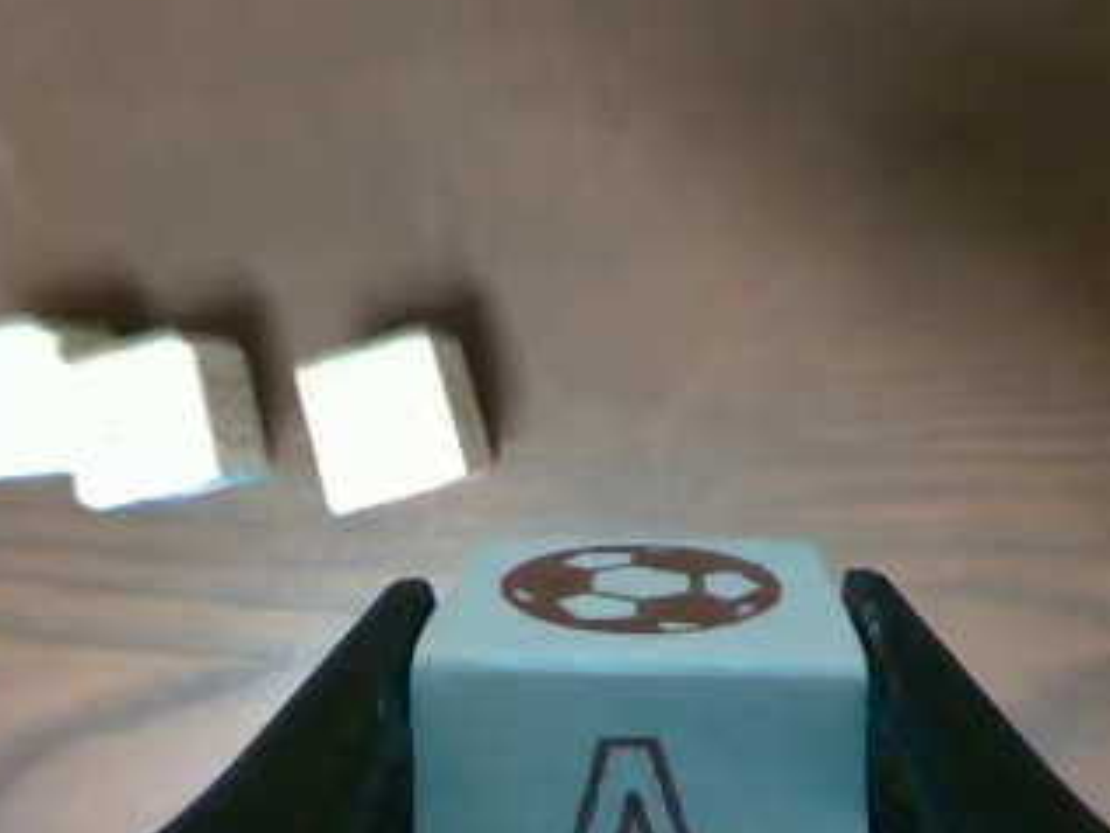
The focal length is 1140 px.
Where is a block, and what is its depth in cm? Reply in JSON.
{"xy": [635, 666], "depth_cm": 7.5}
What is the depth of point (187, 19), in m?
0.286
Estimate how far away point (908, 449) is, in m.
0.252
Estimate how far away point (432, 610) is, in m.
0.087
